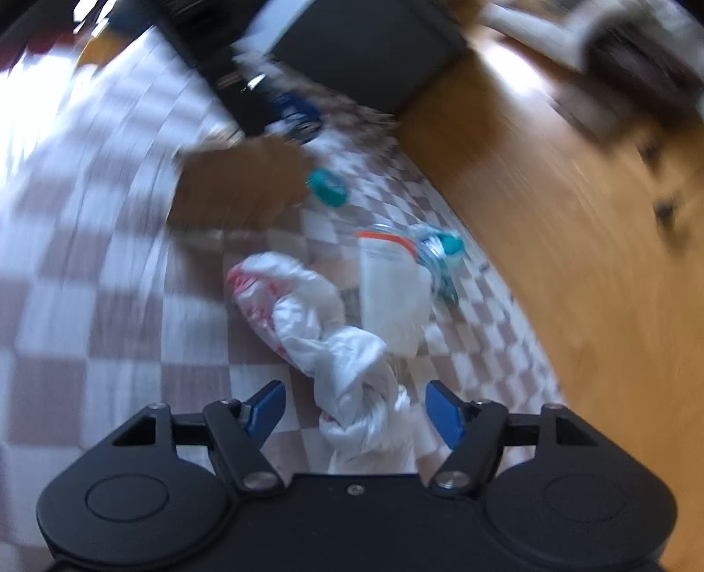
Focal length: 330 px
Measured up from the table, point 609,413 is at 9.6 centimeters.
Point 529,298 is 6.2 centimeters above the table.
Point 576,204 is 21.8 centimeters above the table.
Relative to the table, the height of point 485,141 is 17.0 centimeters.
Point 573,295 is 12.7 centimeters above the table.
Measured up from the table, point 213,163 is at 4.5 centimeters.
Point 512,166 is 17.6 centimeters above the table.
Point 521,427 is 11.6 centimeters above the table.
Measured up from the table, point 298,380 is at 0.0 centimeters.
